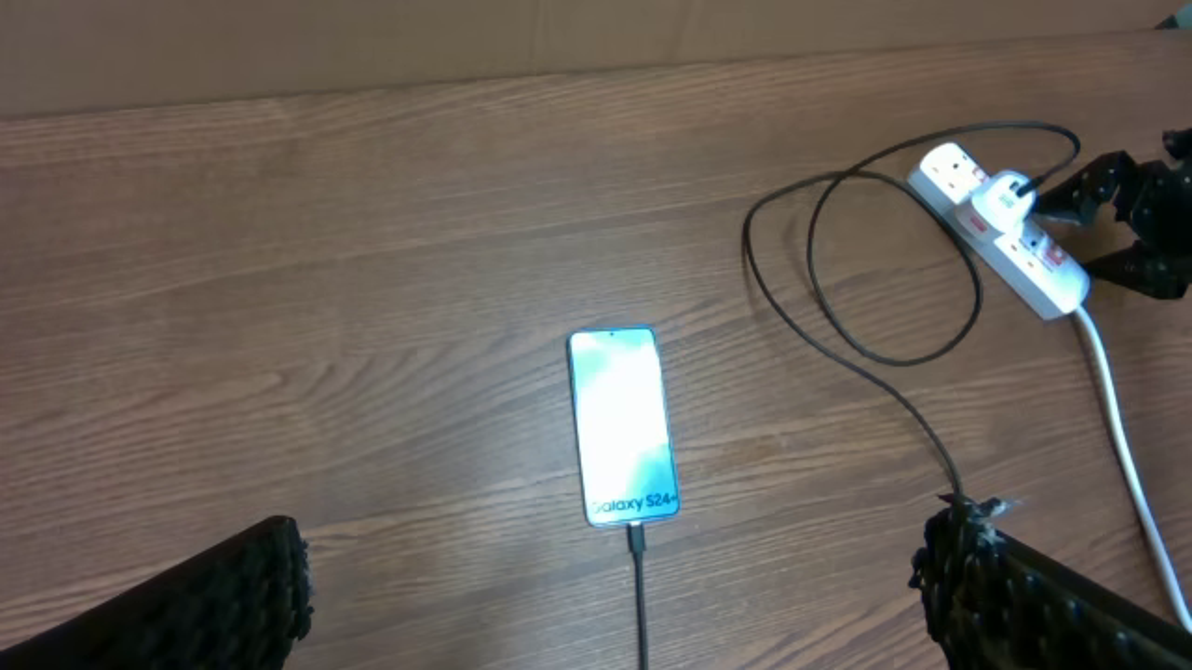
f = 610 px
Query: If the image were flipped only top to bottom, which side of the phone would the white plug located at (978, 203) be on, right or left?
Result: right
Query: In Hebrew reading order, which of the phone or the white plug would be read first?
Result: the white plug
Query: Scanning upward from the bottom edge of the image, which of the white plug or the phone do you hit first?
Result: the phone
